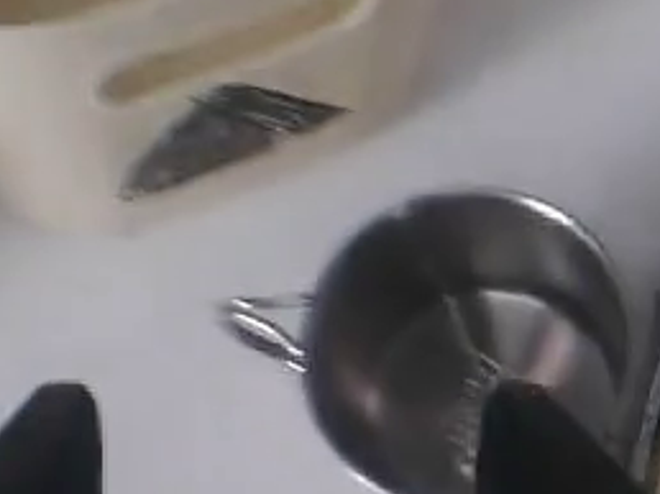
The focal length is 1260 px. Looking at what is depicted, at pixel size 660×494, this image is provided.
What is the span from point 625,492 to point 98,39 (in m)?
0.215

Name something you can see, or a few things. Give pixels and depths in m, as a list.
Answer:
- mug (456, 334): 0.398 m

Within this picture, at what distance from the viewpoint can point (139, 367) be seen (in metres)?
0.394

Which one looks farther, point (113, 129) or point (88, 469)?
point (113, 129)

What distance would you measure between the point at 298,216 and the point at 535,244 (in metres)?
0.086

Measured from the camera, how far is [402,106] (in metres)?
0.431

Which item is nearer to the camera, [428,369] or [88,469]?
[88,469]

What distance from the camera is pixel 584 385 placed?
15.45 inches

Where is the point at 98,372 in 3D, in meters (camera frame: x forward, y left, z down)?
(0.394, 0.072, 0.039)

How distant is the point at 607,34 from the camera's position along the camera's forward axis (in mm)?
448

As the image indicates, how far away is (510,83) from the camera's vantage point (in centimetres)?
43.9

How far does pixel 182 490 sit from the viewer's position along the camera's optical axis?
37.9cm

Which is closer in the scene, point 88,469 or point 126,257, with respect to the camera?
point 88,469

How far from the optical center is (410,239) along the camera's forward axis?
351 millimetres

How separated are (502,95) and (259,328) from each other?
11.9 centimetres

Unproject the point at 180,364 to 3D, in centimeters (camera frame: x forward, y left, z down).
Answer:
(39.5, 4.7, 3.7)

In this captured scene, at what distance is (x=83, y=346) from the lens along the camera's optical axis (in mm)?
397
